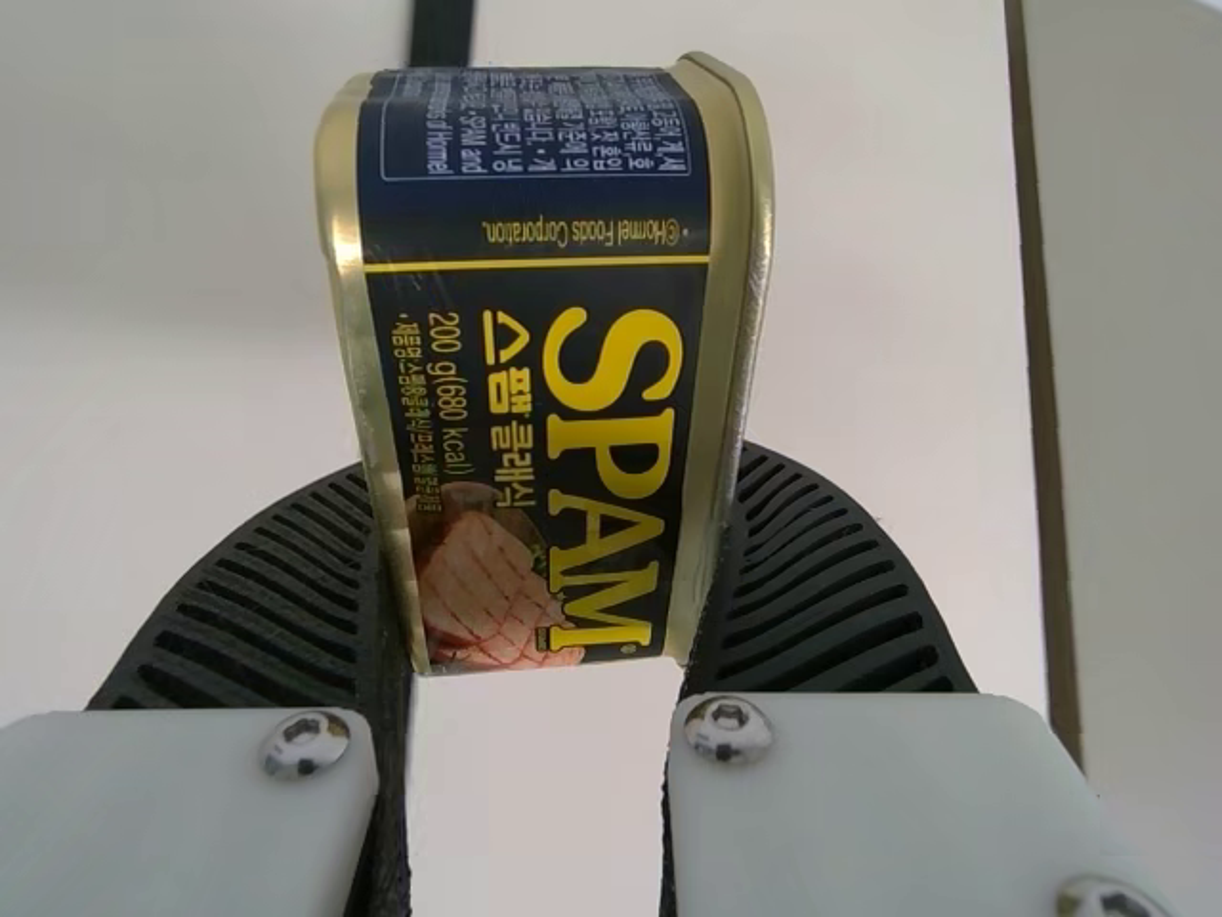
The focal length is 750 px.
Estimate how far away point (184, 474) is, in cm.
23.3
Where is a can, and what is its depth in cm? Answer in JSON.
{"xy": [545, 363], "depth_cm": 8.3}
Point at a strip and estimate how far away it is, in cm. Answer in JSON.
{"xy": [443, 33], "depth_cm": 28.5}
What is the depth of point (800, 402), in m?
0.33
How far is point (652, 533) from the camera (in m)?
0.10
